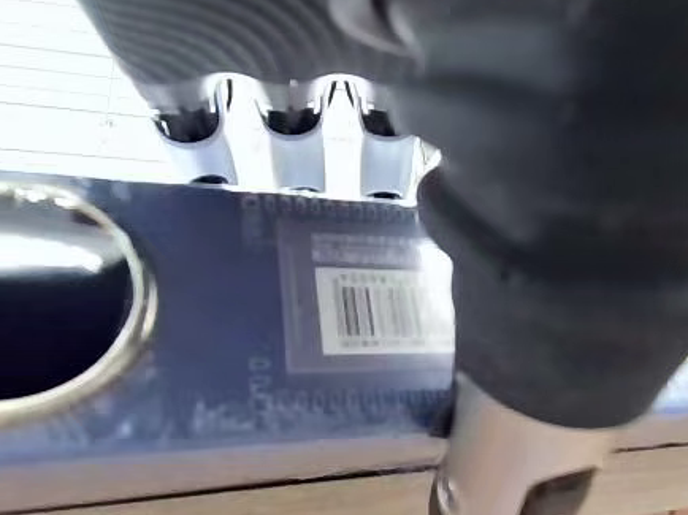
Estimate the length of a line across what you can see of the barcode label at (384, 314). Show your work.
Actual size ≈ 1.9 cm
Edge pixels: (384, 270), (384, 354)
Apparent size = 354 - 270 = 84 px
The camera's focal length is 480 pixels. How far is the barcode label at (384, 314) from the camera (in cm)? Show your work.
Depth = focal length × actual size / apparent size = 480 × 1.9 / 84 = 10.9 cm
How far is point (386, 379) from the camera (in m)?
0.100
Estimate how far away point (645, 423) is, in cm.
12.8
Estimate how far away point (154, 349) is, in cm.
9.0
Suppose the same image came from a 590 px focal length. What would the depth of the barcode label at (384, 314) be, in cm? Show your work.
Depth = focal length × actual size / apparent size = 590 × 1.9 / 84 = 13.3 cm
